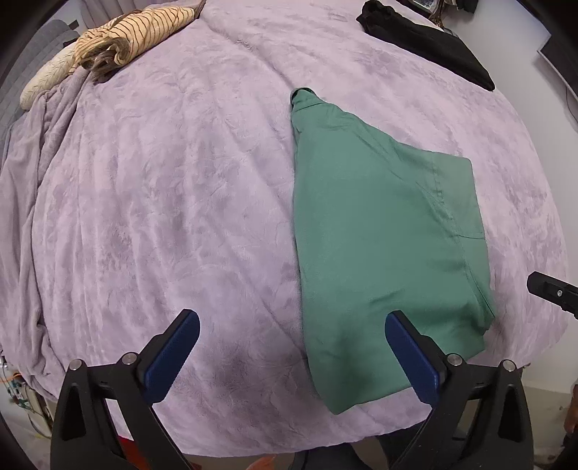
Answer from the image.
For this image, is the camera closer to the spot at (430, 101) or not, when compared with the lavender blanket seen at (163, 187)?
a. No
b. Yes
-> a. No
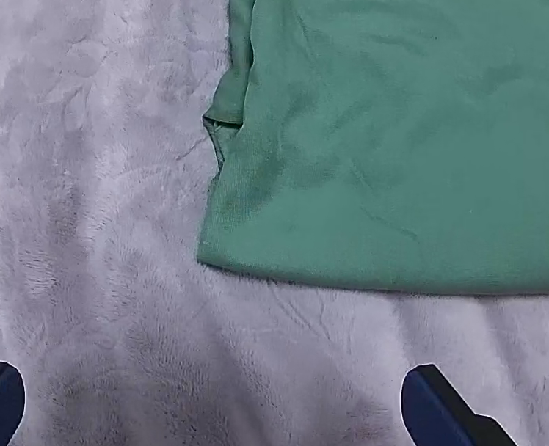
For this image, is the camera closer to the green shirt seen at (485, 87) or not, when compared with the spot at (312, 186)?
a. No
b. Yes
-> a. No
